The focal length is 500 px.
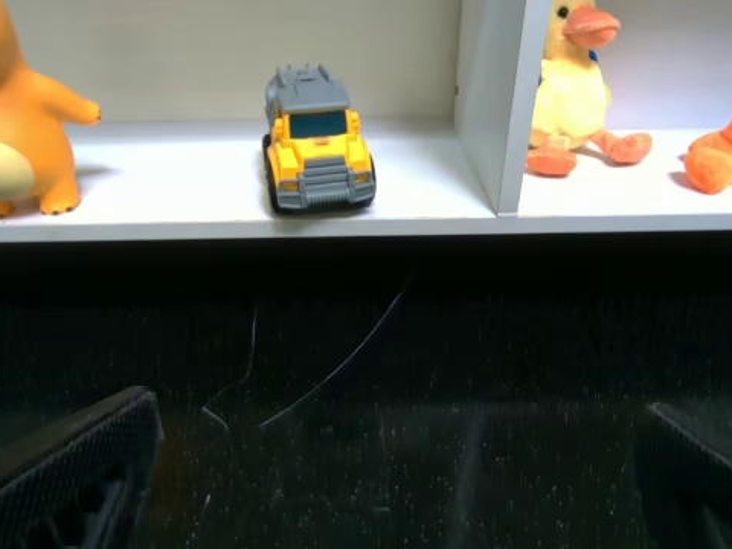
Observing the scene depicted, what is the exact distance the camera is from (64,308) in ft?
1.24

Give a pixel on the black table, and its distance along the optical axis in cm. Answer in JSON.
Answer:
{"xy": [397, 398], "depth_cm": 29.7}

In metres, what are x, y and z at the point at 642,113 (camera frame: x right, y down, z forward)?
(0.234, -0.136, 0.414)

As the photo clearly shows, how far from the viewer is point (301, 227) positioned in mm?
299

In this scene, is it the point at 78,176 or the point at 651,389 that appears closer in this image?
the point at 651,389

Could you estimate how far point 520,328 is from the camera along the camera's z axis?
349mm

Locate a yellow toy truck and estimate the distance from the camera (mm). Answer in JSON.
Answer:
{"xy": [317, 138], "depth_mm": 269}

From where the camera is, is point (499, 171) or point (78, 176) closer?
point (499, 171)

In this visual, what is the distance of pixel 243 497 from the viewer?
0.25 meters

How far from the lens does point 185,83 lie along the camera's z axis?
42.9 cm

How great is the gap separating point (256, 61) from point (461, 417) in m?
0.33

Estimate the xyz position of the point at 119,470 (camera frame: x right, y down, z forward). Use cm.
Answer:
(-4.3, 3.4, 8.7)

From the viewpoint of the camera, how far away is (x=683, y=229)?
11.96 inches

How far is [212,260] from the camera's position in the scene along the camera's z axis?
1.397ft

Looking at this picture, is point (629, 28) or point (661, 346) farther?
point (629, 28)

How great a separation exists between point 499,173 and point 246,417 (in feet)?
0.67

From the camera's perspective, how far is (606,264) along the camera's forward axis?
0.41 metres

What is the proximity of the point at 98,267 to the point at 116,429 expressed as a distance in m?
0.38

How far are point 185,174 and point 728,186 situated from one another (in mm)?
370
